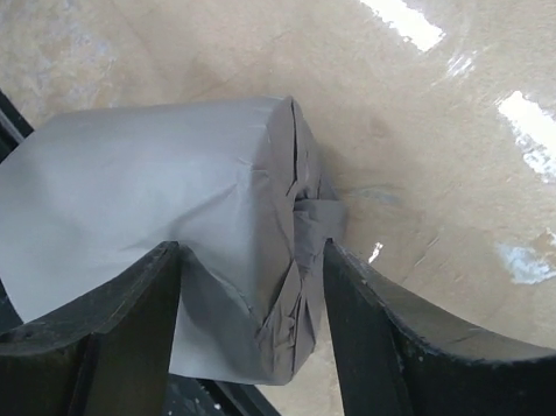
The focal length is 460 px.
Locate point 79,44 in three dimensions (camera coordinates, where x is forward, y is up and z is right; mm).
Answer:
(274, 101, -122)

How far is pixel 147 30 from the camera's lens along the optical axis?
25.6 centimetres

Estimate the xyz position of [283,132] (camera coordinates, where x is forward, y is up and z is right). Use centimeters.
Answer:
(16.1, 2.7, 0.2)

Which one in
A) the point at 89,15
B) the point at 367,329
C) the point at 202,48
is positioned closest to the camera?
the point at 367,329

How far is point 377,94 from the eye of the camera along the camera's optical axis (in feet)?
0.70

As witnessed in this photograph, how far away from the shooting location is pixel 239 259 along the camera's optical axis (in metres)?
0.14

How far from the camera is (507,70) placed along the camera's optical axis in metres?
0.20

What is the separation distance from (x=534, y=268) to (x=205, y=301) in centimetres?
14.1

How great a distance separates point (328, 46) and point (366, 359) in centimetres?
16.8

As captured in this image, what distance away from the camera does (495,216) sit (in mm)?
202

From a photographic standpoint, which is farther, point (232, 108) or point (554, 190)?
point (554, 190)

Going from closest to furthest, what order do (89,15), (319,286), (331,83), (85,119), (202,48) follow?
(85,119) < (319,286) < (331,83) < (202,48) < (89,15)

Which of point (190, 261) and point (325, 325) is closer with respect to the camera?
point (190, 261)

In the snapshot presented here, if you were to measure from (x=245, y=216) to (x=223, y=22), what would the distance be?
0.472ft

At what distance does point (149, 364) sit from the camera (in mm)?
101

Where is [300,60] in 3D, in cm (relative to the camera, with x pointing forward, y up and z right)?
(22.6, 7.3, 1.1)

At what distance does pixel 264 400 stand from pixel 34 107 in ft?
0.76

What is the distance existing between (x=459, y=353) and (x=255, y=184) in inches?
3.53

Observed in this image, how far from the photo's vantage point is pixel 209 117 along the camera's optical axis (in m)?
0.16

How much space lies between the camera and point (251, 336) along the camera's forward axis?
0.14 meters

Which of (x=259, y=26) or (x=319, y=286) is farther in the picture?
(x=259, y=26)

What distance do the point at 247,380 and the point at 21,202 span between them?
10.3 centimetres

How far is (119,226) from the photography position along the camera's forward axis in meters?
0.15
